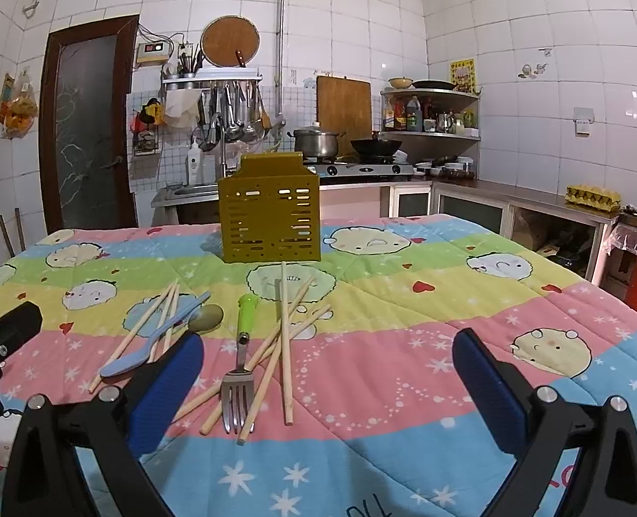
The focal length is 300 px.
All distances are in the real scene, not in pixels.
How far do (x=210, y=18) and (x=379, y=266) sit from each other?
73.86 inches

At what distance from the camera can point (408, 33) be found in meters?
1.90

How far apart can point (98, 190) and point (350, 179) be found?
147.1cm

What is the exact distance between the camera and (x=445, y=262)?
40.2cm

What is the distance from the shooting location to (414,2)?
1.82 m

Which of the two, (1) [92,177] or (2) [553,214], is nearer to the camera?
(2) [553,214]

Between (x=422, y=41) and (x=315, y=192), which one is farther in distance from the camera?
(x=422, y=41)

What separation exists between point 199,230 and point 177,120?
112.8cm

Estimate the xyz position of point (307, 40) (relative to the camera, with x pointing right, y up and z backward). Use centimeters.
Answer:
(-8.0, 143.9, -162.5)

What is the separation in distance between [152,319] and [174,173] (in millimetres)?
1548

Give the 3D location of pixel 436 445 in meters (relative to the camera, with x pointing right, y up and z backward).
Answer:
(0.070, -0.114, -0.147)

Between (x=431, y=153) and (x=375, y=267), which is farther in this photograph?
(x=431, y=153)

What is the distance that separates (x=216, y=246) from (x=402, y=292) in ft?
1.08

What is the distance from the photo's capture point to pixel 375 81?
1.93 metres

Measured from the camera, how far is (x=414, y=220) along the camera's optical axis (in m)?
0.63

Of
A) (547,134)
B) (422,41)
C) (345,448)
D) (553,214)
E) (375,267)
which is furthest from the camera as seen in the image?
(422,41)

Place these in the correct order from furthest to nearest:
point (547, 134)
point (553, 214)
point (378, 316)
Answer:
1. point (547, 134)
2. point (553, 214)
3. point (378, 316)

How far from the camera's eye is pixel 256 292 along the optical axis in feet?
1.16

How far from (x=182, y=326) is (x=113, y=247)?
1.209 feet

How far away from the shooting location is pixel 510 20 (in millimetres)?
1253

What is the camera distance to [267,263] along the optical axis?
1.458ft

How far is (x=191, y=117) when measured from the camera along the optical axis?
141.5 centimetres

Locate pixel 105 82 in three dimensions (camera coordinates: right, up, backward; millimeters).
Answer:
(-1259, 995, -1202)
